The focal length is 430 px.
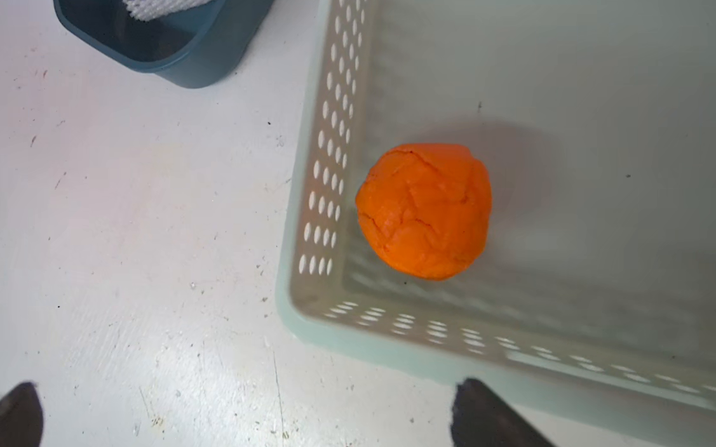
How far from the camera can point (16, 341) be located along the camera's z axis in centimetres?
31.7

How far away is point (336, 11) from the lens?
21.9cm

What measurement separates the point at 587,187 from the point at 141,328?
29.4 centimetres

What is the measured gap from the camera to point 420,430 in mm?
267

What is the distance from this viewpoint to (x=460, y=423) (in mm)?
108

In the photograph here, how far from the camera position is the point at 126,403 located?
295mm

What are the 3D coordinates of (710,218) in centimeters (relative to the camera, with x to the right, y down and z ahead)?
(16.2, -0.6, 25.5)

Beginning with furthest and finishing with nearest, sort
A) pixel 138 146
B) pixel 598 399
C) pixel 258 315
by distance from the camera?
pixel 138 146
pixel 258 315
pixel 598 399

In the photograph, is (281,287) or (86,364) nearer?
(281,287)

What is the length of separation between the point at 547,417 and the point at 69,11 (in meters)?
0.394

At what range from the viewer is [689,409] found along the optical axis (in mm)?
176

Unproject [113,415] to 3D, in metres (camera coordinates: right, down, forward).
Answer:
(-0.178, 0.131, 0.296)

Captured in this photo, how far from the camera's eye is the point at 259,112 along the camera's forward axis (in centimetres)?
30.1

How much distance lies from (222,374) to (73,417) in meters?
0.131

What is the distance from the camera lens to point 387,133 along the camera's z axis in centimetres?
28.2

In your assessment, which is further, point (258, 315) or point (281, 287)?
point (258, 315)

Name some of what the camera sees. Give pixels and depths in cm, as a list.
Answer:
- mint basket [330,152]: 23.4 cm
- bare orange [425,211]: 21.7 cm

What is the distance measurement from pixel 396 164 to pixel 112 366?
0.251 metres
